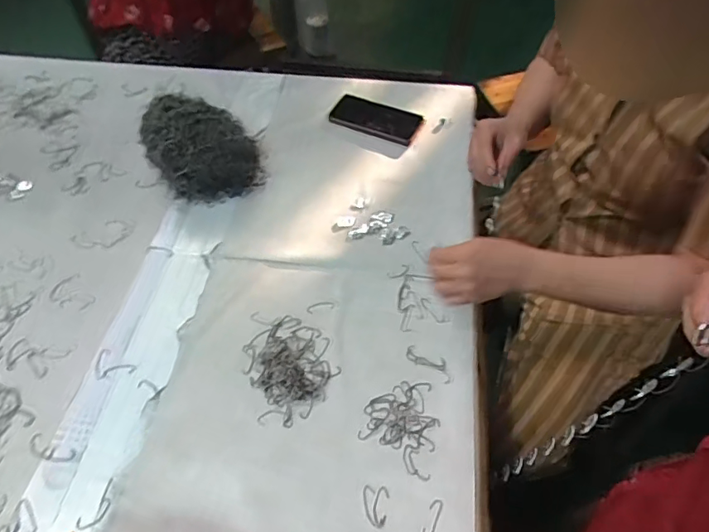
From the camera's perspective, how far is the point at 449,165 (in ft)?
2.757

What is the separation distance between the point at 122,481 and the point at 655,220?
0.737 metres

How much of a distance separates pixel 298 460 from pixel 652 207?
0.552 metres

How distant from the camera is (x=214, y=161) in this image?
0.758 metres

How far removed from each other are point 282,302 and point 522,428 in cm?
41.8

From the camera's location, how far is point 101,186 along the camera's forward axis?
2.731ft

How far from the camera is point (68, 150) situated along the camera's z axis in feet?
2.890

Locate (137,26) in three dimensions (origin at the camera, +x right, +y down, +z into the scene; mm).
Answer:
(-470, -517, 1099)

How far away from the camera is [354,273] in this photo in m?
0.728

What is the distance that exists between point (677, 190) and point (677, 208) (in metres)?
0.034

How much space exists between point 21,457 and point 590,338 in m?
0.769

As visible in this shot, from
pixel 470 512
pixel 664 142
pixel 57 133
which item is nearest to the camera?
pixel 470 512

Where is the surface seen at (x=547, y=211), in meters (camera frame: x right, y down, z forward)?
(0.305, -0.085, 0.798)

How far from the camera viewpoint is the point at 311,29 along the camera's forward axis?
2.029 m

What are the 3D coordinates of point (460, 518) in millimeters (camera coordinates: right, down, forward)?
(113, 268, 538)

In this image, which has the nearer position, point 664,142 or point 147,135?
point 664,142

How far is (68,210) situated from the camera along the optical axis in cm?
80.4

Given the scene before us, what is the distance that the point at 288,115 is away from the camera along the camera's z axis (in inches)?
35.57

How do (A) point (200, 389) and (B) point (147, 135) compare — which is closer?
(A) point (200, 389)

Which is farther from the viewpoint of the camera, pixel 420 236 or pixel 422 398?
pixel 420 236

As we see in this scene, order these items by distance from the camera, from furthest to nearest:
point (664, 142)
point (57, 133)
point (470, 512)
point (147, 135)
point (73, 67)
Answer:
point (73, 67), point (57, 133), point (147, 135), point (664, 142), point (470, 512)

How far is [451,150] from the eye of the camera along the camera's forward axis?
0.857 meters

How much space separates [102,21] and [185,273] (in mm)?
735
